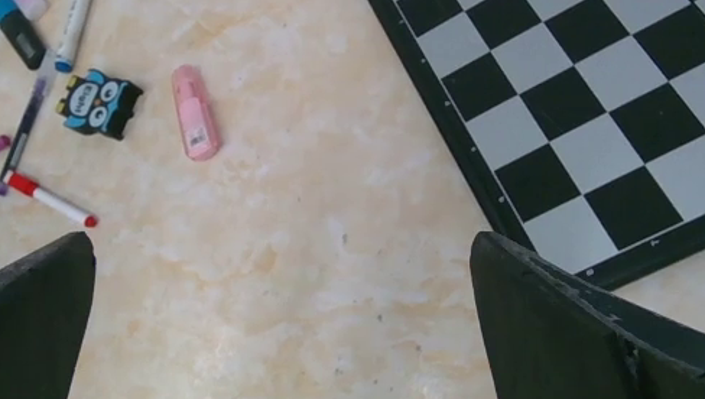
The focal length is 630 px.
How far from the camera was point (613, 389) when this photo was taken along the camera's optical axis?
0.294ft

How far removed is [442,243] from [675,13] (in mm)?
188

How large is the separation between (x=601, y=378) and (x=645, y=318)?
0.013 m

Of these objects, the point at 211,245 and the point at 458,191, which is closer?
the point at 458,191

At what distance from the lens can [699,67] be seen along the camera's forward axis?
0.354 metres

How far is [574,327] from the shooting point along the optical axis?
0.100 meters

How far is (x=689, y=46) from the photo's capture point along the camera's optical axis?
35.8 centimetres

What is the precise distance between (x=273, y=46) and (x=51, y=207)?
0.231 metres

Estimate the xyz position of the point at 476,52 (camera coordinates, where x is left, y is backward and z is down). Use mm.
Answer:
(-78, -399, -93)

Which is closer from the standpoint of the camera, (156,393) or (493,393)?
(493,393)

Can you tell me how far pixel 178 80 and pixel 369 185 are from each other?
18.6 cm

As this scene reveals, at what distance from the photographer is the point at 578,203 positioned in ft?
1.160

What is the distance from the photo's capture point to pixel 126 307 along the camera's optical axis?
45.3cm

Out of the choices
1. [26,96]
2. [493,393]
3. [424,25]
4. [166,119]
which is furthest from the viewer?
[26,96]

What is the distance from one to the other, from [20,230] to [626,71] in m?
0.470

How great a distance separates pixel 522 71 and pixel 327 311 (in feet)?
0.629

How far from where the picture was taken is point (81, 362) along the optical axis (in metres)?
0.451

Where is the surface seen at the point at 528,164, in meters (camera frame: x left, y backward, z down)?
(-0.100, -0.369, -0.021)

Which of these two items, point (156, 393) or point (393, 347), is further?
point (156, 393)

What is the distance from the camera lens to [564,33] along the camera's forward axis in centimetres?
38.4

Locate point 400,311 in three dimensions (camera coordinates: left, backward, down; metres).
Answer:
(-0.028, -0.389, 0.067)

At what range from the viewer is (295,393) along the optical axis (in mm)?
395

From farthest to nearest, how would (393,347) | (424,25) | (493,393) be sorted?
(424,25) > (393,347) > (493,393)
